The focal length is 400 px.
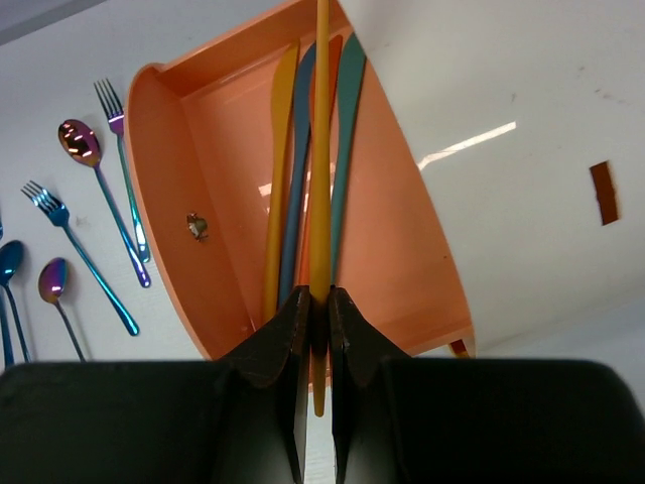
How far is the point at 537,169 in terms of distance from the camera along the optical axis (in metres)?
0.130

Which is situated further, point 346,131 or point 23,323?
point 23,323

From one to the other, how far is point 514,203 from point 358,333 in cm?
7.6

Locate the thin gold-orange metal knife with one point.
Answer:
[323, 121]

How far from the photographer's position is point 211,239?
0.685ft

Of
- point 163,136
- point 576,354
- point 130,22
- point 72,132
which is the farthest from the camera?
point 130,22

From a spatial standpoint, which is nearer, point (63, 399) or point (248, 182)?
point (63, 399)

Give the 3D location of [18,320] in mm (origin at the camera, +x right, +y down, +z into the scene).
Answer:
(-338, 90, 442)

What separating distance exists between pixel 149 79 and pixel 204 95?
36 mm

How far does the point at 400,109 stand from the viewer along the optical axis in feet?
0.447

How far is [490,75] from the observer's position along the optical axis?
132 mm

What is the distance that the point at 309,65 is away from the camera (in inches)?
8.71

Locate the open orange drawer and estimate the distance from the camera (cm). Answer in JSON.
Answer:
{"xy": [222, 151], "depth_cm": 23.1}

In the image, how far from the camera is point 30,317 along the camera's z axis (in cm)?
44.3

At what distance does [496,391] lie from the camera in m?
0.032

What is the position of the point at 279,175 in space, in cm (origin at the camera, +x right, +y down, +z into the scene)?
(-2.2, -3.6, 21.9)

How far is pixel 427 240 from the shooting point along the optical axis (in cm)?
20.2

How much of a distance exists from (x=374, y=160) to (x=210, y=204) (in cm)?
9.4

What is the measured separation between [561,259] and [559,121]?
4.7cm
